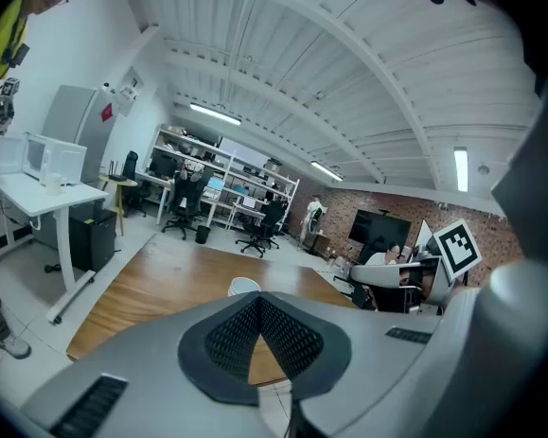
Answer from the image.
Question: For pixel (299, 253) and pixel (310, 142), how much farther from the camera is the first? [feet]
Answer: 2.1

Question: I want to know how far pixel (248, 105) is from the camera. [feet]
Answer: 8.5

Question: Estimate the distance between the camera and pixel (264, 243). [feet]
Answer: 12.0

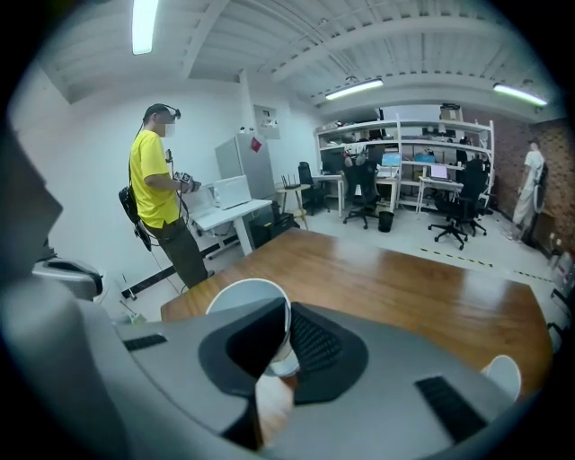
Question: For pixel (218, 160) and pixel (210, 214), how much farther from the camera is the first? [feet]
Answer: 1.8

Question: I want to know how far pixel (295, 179) is from the camera. [feet]
Answer: 8.6

Question: Estimate the distance between the camera and pixel (407, 191). [feet]
Answer: 10.1

